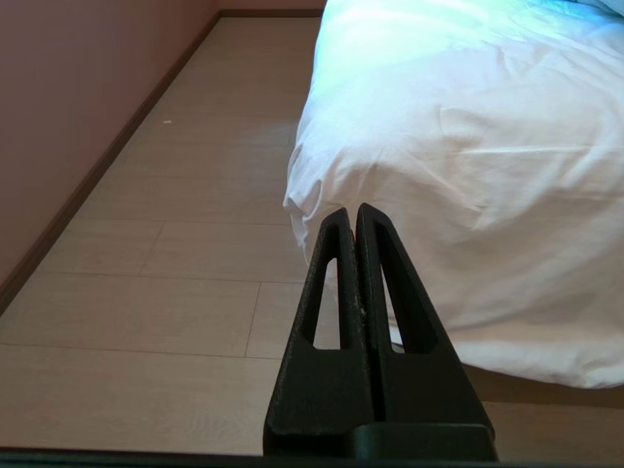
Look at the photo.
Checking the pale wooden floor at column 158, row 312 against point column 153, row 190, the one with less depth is the pale wooden floor at column 158, row 312.
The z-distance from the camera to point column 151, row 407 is 77.1 cm.
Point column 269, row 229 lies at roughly 110.3 cm from the camera.
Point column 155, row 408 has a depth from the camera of 76.9 cm.
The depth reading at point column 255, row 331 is 88.4 cm.
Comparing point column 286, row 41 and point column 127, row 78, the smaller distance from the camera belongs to point column 127, row 78.
